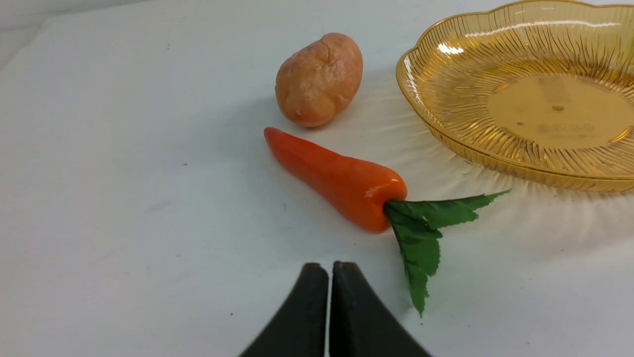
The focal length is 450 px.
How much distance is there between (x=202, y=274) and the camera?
28.0cm

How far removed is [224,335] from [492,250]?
0.163m

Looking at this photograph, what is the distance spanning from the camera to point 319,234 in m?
0.294

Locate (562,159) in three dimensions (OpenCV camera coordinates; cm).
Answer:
(17.1, -1.7, 31.6)

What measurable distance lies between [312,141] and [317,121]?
1.9 centimetres

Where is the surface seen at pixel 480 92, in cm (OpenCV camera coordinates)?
(13.8, -7.8, 38.3)

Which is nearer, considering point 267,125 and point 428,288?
point 428,288

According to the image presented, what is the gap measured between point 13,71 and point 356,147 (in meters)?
0.438

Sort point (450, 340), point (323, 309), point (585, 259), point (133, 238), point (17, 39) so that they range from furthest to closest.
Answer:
point (17, 39) → point (133, 238) → point (585, 259) → point (450, 340) → point (323, 309)

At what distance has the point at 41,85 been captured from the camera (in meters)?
0.495

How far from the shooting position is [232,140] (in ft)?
1.257

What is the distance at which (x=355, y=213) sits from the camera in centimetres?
28.0

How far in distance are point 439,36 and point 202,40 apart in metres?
0.291

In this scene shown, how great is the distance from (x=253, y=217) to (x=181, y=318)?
83 millimetres

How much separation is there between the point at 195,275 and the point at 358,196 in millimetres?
113

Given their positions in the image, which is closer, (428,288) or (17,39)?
(428,288)

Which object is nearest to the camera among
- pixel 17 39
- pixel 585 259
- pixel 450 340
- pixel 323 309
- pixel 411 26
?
pixel 323 309

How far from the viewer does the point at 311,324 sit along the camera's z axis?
0.085 meters

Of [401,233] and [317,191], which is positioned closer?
[401,233]

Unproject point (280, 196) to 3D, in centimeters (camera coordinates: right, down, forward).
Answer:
(-2.8, 0.9, 32.6)

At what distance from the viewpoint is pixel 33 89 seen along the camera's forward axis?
48.9cm

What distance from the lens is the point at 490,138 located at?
1.123ft

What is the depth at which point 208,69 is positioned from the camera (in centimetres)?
48.4
